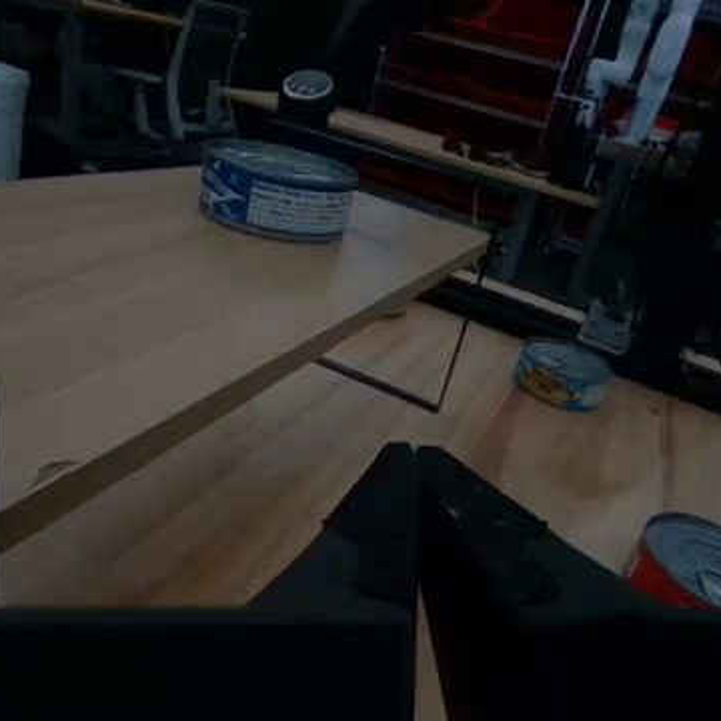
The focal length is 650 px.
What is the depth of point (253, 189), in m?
0.32
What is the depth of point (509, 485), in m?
0.45
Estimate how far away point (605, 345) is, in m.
0.70
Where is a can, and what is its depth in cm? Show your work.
Position in the image: (275, 193)
Endpoints: (202, 175), (349, 208)
Size in the image = sqrt((349 - 202)**2 + (208 - 175)**2) = 151 px
Real size ~ 7.8 cm
Depth = focal length * real size / size in the image = 650 * 7.8 / 151 = 33.6 cm
